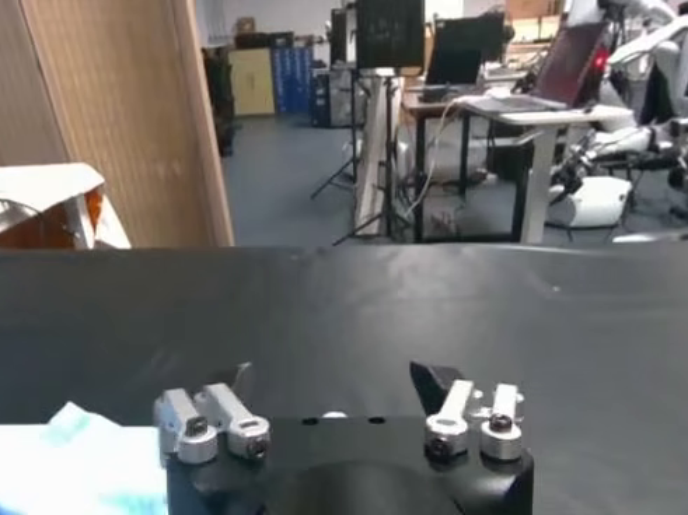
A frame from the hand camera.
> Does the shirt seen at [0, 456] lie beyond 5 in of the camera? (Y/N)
Y
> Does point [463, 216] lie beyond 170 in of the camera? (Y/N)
N
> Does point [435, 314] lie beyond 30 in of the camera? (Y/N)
N
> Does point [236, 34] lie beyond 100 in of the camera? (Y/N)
Y
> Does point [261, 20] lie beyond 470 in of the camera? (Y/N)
N
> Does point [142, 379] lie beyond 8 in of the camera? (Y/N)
Y
